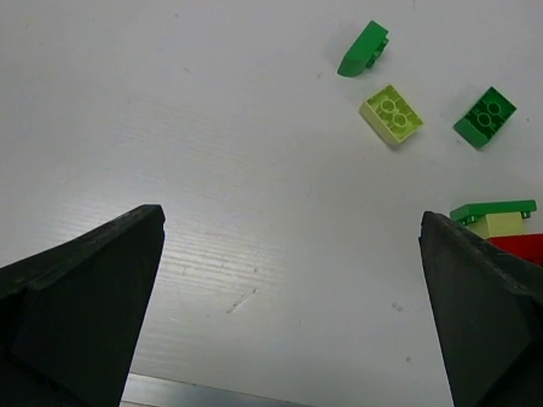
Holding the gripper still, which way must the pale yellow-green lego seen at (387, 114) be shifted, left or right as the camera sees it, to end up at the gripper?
left
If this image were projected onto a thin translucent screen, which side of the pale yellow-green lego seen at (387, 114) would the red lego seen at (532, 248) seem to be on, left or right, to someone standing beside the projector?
right
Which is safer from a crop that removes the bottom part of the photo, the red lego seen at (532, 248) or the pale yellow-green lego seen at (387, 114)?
the pale yellow-green lego
